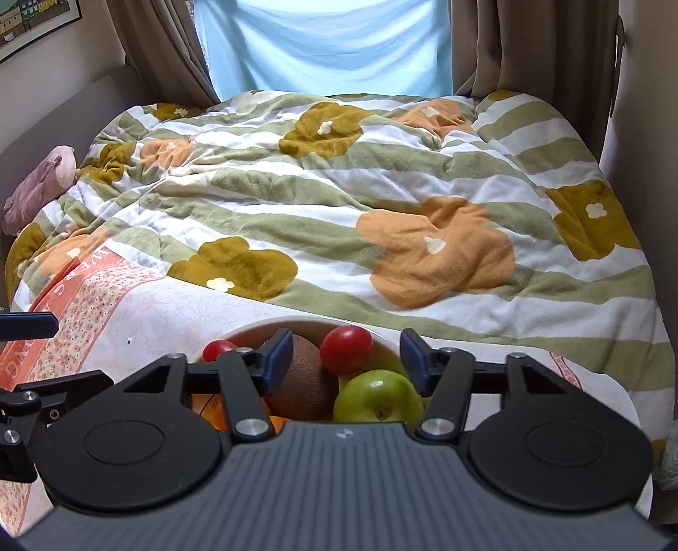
> Estimate, in the real 3D scene, the distance from the red tomato at pixel <345, 349> to the striped blanket at pixel <340, 190>. Roughly is fine.
526 mm
> Compute the depth of the striped blanket at pixel <340, 190> in camera coordinates. Roughly is fine.
668 mm
> Please estimate how far the bowl at pixel <262, 328> lies from the kiwi at pixel <301, 390>. Roughly is fine.
58 mm
> How far is the point at <198, 248> to the point at <430, 53>? Roughly is fine.
1111 mm
